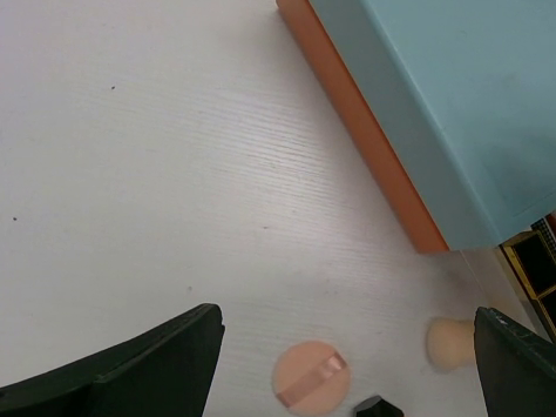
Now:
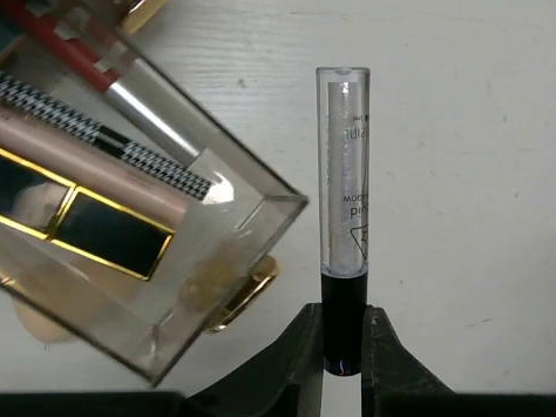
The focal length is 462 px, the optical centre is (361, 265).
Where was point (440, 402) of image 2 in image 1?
on the gripper
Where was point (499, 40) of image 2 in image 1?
out of view
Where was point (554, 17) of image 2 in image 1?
out of view
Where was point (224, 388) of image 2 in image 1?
on the gripper
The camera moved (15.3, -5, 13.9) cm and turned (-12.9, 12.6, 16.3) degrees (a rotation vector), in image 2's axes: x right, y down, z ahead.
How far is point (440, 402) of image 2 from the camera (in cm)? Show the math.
Same point in image 1: it moves with the camera, so can't triangulate
Estimated depth ≈ 3.4 cm
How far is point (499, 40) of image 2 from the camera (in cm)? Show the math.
Same point in image 1: out of view, so can't triangulate
Estimated depth ≈ 34.5 cm
